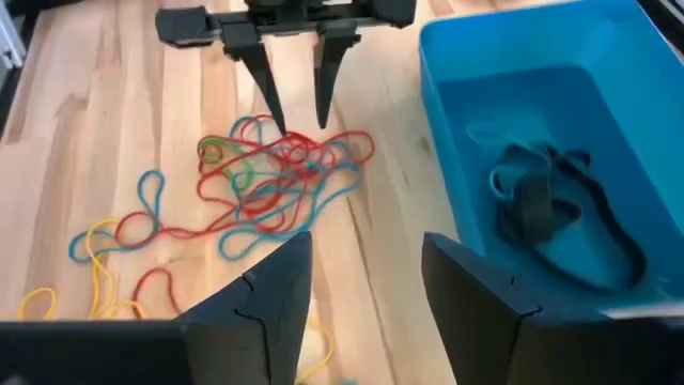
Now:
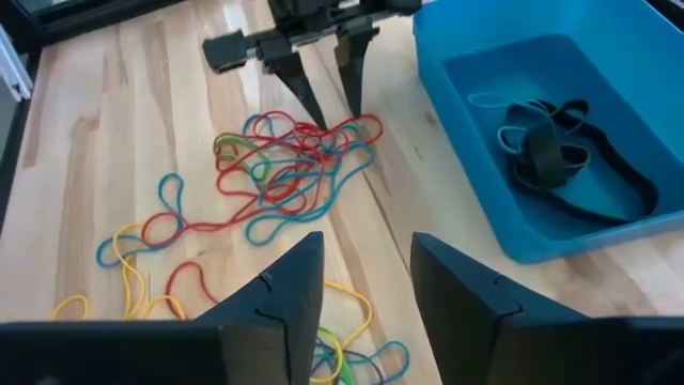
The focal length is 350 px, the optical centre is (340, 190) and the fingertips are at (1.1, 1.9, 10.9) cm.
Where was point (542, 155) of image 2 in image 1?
[531, 205]
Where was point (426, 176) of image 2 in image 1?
[411, 210]
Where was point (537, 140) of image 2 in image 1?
[528, 191]
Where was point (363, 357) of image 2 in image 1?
out of view
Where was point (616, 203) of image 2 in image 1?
[603, 268]
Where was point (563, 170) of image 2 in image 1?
[551, 225]
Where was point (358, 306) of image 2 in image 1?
[320, 340]
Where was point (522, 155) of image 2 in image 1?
[511, 202]
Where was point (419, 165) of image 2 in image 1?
[406, 194]
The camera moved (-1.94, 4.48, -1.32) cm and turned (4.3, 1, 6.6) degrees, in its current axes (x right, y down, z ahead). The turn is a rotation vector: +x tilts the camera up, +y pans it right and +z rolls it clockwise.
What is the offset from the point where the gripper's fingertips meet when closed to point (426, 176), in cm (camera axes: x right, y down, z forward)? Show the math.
Match in image 1: (411, 210)
Lens distortion: small
Corrected for the turn = (411, 210) rotated by (-4.3, -1, -6.6) degrees = (408, 228)
Parallax in y = 228 − 176 = 52 px
Pixels from centre = 228 − 190 = 38 px
Depth = (focal length × move down − pixels from centre × move ahead) ÷ parallax = (350 × 4.48 − 38 × (-1.32)) ÷ 52 = (1568 − (-50.16)) ÷ 52 = 1618.16 ÷ 52 = 31.1 cm
Right of the camera = (x − centre x) × depth ÷ focal length = (426 − 340) × 31.1 ÷ 350 = 7.6 cm
Down from the camera = (y − centre y) × depth ÷ focal length = (176 − 190) × 31.1 ÷ 350 = -1.2 cm
Offset = (right, down, depth) − fingertips = (7.6, -1.2, 31.1) − (1.1, 1.9, 10.9) = (6.5, -3.1, 20.2) cm
Between the fingers? no
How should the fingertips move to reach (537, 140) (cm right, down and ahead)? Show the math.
Match in image 1: (528, 191)
Lens distortion: small
Corrected for the turn = (528, 191) rotated by (-4.3, -1, -6.6) degrees = (521, 196)
Parallax in y = 196 − 140 = 56 px
Pixels from centre = 196 − 190 = 6 px
Depth = (focal length × move down − pixels from centre × move ahead) ÷ parallax = (350 × 4.48 − 6 × (-1.32)) ÷ 56 = (1568 − (-7.92)) ÷ 56 = 1575.92 ÷ 56 = 28.1 cm
Right of the camera = (x − centre x) × depth ÷ focal length = (537 − 340) × 28.1 ÷ 350 = 15.8 cm
Down from the camera = (y − centre y) × depth ÷ focal length = (140 − 190) × 28.1 ÷ 350 = -4.0 cm
Offset = (right, down, depth) − fingertips = (15.8, -4.0, 28.1) − (1.1, 1.9, 10.9) = (14.7, -5.9, 17.2) cm
Between the fingers? no
